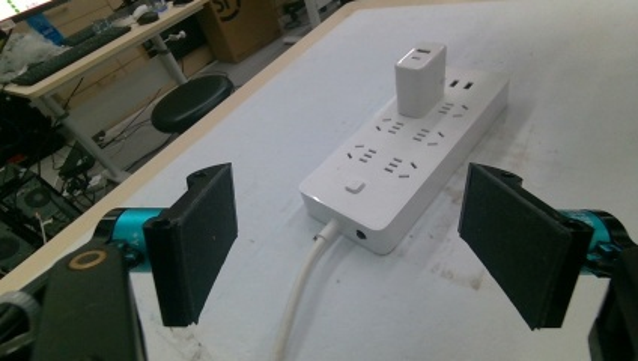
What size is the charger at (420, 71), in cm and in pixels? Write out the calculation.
Real size ~ 6.3 cm
Edge pixels: (420, 44), (420, 118)
Apparent size = 118 - 44 = 74 px
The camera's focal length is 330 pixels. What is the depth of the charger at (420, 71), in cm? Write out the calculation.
Distance from the camera = focal length * real size / apparent size = 330 * 6.3 / 74 = 28.1 cm
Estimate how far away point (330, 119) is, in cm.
38.6
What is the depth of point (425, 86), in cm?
27.7
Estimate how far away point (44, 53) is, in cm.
127.8
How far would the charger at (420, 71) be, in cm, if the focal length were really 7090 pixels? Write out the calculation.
Distance from the camera = focal length * real size / apparent size = 7090 * 6.3 / 74 = 603.6 cm
